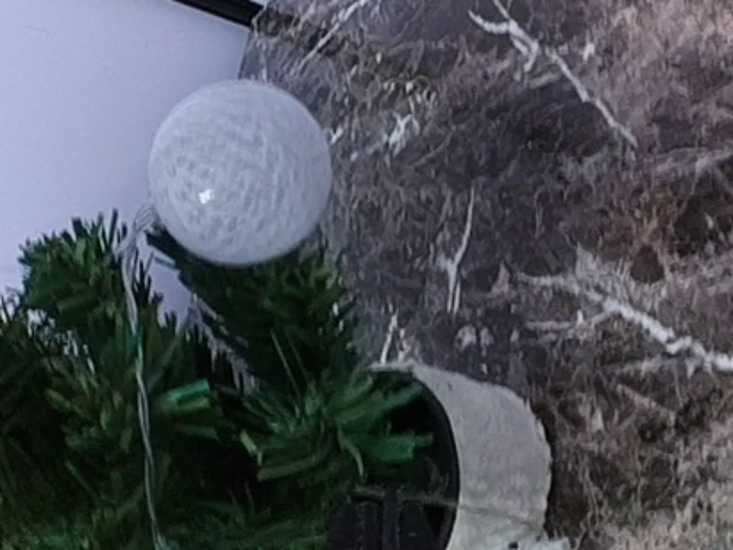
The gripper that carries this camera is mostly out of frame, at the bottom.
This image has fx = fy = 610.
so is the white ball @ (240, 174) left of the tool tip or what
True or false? True
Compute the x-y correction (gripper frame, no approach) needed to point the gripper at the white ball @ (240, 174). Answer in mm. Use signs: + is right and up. [-36, 31]
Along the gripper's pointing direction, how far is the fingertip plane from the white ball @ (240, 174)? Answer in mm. 81
